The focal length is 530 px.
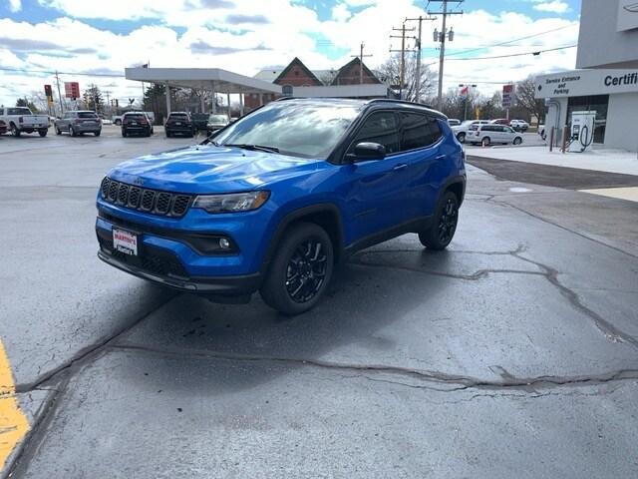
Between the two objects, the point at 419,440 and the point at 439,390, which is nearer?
the point at 419,440

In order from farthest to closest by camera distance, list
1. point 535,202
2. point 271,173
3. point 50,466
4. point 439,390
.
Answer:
point 535,202 → point 271,173 → point 439,390 → point 50,466

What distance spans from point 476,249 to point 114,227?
4777mm

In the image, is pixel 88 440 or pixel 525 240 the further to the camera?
pixel 525 240

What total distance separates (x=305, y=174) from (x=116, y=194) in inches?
61.3

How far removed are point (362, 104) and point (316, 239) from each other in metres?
1.65

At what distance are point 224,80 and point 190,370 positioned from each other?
42.4m

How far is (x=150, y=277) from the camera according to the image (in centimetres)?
401

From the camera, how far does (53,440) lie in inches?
112

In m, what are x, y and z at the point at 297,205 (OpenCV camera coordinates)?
(-0.17, -0.27, 4.17)

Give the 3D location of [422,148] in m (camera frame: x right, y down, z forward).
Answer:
(1.19, -1.05, 6.09)

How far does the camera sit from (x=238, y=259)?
151 inches

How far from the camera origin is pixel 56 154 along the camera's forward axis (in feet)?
72.4

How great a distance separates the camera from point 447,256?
22.1 ft

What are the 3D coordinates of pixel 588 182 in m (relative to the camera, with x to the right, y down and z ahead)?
(8.04, -1.71, 15.77)

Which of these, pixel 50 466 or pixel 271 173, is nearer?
pixel 50 466

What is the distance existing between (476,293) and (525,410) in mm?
2172

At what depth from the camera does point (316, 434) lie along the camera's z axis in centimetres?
298

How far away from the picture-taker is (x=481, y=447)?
290cm

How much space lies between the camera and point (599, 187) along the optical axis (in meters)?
14.6

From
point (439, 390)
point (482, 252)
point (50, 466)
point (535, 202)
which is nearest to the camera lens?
point (50, 466)

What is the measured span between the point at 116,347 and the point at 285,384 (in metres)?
1.38

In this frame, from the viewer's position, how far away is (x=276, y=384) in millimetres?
3480
